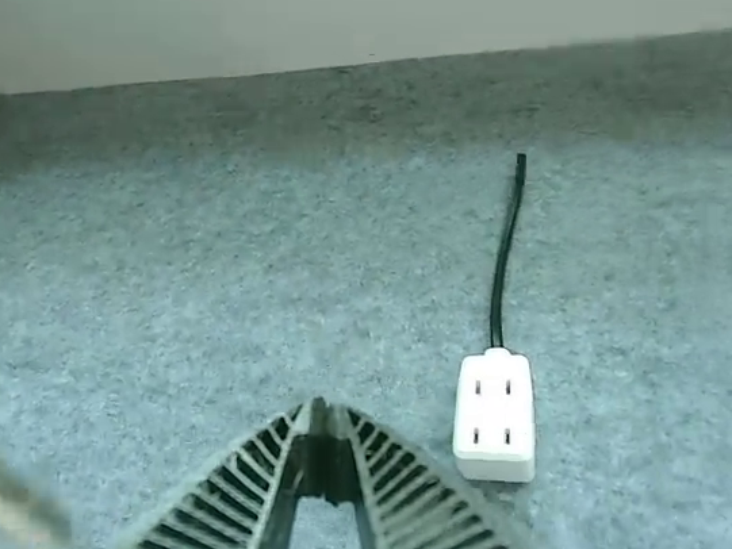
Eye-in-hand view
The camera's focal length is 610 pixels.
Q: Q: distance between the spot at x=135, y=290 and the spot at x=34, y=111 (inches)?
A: roughly 11.0 inches
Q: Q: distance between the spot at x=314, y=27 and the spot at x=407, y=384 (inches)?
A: roughly 12.1 inches
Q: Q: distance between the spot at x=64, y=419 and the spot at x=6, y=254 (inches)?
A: roughly 6.3 inches
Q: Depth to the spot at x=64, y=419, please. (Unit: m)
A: 0.302 meters from the camera.
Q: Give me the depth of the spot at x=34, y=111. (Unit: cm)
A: That's 53.3 centimeters.
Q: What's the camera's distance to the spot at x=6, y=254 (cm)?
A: 40.5 centimeters.
